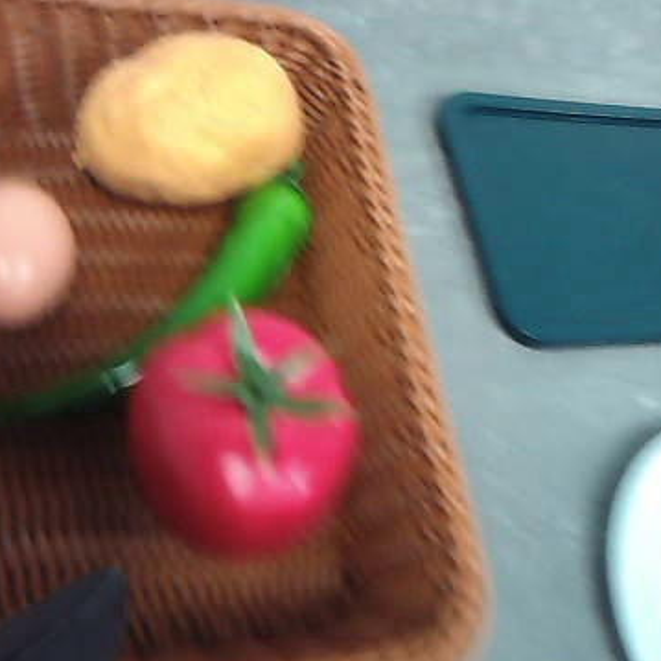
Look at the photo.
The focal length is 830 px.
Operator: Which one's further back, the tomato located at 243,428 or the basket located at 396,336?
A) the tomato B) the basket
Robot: B) the basket
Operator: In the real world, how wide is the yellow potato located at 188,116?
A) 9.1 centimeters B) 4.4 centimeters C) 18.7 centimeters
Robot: A) 9.1 centimeters
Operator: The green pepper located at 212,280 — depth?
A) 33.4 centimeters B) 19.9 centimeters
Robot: A) 33.4 centimeters
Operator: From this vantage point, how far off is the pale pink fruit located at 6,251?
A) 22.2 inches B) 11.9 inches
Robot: B) 11.9 inches
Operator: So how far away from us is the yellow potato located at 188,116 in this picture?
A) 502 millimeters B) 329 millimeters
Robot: B) 329 millimeters
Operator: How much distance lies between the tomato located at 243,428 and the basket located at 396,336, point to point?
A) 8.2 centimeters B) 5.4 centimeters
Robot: A) 8.2 centimeters
